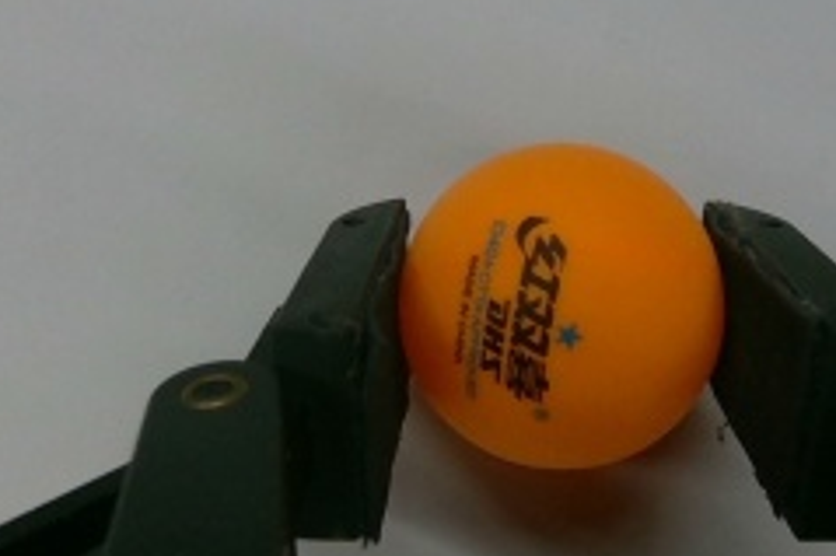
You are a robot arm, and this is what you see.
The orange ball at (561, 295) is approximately 32 mm in width.
